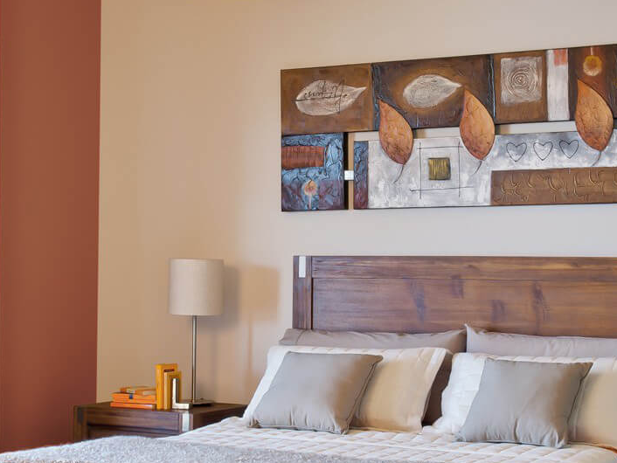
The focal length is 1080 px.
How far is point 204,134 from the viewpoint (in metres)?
5.35

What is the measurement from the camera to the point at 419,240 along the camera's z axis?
4.86m

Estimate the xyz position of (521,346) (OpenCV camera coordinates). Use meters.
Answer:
(0.86, 0.47, 4.39)

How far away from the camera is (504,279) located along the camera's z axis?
15.2 feet

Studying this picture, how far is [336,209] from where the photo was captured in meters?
4.99

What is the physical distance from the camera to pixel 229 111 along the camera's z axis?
5.29m

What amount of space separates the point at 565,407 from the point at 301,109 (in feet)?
6.47

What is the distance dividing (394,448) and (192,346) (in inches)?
61.1

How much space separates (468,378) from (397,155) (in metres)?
1.15

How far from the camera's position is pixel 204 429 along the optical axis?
4.28m

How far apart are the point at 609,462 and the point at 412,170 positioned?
167cm

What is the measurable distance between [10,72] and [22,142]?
1.08ft

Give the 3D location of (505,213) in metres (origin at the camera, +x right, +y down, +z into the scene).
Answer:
(0.85, -0.08, 4.69)

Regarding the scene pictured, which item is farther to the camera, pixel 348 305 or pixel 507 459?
pixel 348 305

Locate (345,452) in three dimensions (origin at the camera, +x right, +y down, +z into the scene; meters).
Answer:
(0.13, 0.76, 3.70)

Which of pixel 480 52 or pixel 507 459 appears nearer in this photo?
pixel 507 459

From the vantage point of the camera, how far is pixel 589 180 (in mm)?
4511

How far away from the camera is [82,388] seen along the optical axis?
5.43 meters

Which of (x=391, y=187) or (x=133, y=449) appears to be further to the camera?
(x=391, y=187)

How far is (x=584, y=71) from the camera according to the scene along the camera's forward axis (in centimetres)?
455

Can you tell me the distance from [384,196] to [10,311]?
1801 millimetres
